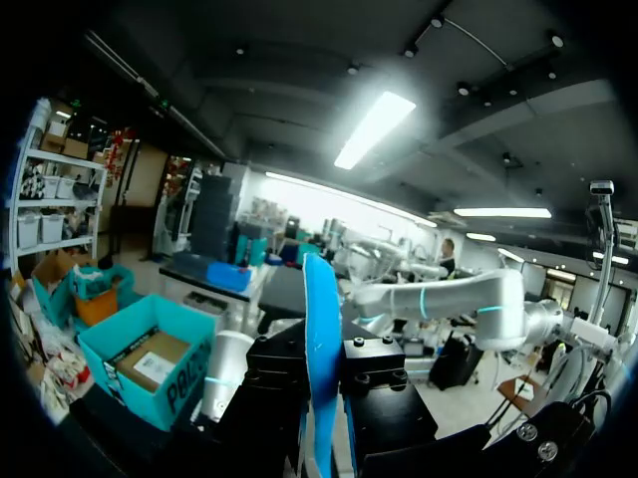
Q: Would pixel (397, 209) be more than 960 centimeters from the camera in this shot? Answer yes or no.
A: no
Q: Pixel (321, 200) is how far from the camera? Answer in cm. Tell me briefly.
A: The camera sees pixel (321, 200) at a depth of 503.4 centimeters.
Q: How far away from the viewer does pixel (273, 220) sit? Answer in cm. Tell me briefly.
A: Relative to the camera, pixel (273, 220) sits at a depth of 477.0 centimeters.
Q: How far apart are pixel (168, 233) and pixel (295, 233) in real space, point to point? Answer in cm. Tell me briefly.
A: Between pixel (168, 233) and pixel (295, 233), the distance is 275.4 centimeters.
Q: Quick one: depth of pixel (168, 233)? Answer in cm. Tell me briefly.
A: From the viewpoint of this photo, pixel (168, 233) is 345.1 centimeters away.
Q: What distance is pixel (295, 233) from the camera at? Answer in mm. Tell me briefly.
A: The camera is separated from pixel (295, 233) by 4463 millimeters.
